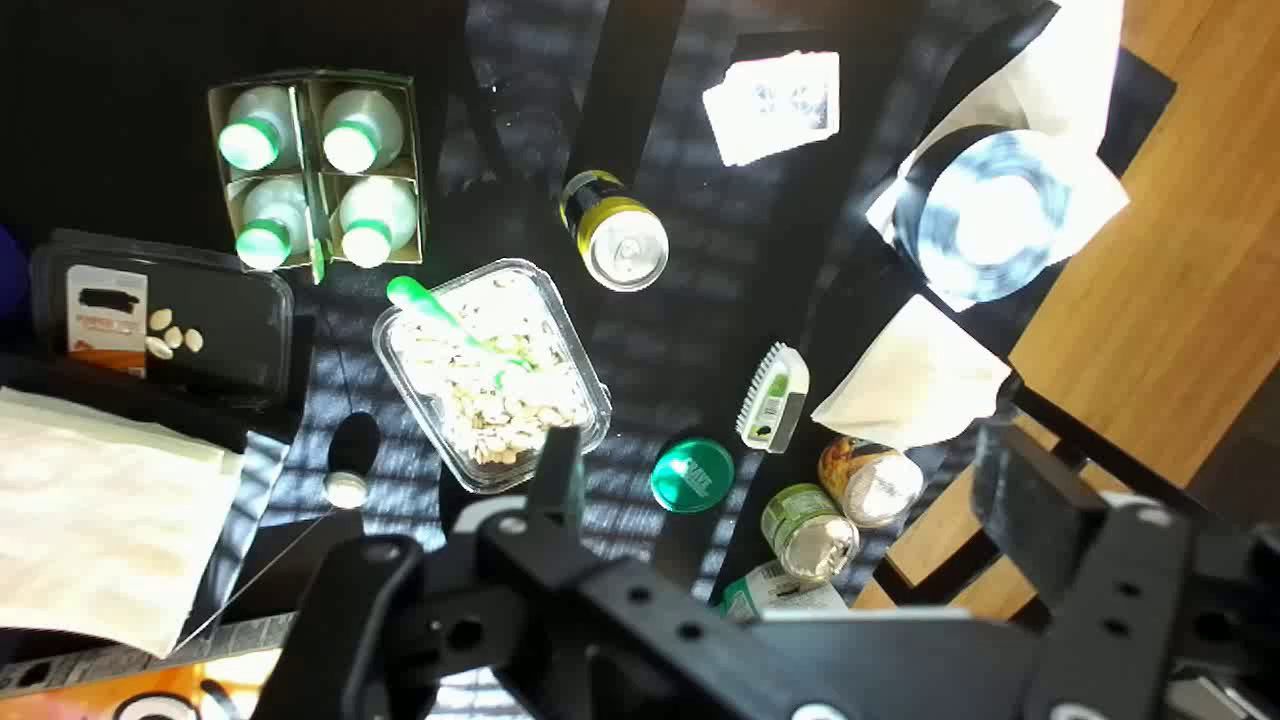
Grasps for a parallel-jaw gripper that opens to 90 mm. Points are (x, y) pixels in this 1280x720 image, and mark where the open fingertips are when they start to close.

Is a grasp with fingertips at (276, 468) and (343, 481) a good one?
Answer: No

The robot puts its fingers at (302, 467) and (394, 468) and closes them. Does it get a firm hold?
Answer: Yes

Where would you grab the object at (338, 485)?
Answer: [[316, 466], [381, 479]]

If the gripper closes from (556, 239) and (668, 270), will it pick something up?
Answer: Yes

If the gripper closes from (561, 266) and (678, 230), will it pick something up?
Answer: Yes

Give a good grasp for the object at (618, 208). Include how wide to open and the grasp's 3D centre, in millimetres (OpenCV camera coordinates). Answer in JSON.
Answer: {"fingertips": [[574, 274], [661, 203]], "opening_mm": 78, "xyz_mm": [-19, -88, 511]}

